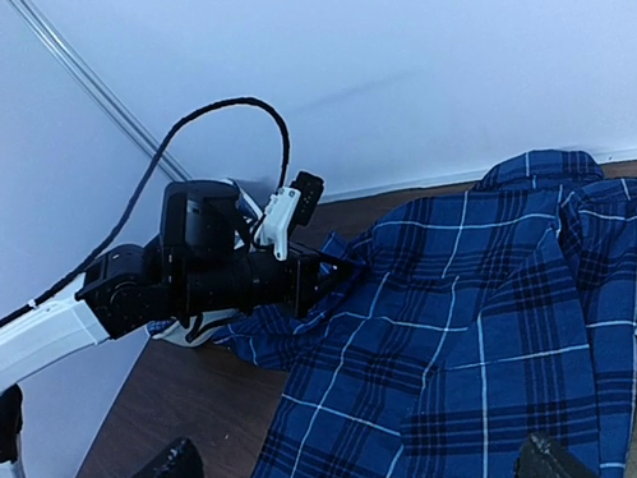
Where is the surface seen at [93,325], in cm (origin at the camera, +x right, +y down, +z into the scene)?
(-20.3, 7.7, 35.1)

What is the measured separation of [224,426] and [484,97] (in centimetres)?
53.7

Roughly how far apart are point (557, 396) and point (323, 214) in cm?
50.0

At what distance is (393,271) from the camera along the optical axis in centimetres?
51.4

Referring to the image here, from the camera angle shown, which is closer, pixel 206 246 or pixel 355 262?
pixel 206 246

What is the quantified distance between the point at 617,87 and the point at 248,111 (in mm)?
550

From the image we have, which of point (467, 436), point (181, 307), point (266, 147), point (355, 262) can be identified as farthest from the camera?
point (266, 147)

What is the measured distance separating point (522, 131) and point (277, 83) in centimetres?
35.6

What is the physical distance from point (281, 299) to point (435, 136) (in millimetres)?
312

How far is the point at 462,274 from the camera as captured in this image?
0.45m

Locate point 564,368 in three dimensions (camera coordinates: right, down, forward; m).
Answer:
(0.200, 0.108, 0.304)

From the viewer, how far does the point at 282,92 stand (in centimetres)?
62.7

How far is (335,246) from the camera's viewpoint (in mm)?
592

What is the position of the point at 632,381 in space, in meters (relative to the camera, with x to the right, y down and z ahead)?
(0.243, 0.113, 0.263)

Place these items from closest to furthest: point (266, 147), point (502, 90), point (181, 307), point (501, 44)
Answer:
point (181, 307)
point (501, 44)
point (502, 90)
point (266, 147)

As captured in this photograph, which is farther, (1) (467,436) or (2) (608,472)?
(1) (467,436)

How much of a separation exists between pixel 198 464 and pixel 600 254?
1.286ft

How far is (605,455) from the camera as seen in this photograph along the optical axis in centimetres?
24.1

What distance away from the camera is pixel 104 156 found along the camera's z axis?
83.5 centimetres

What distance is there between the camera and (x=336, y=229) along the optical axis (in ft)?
2.21

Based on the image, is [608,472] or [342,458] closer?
[608,472]

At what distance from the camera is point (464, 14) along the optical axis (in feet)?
1.35

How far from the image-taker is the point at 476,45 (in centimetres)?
43.5
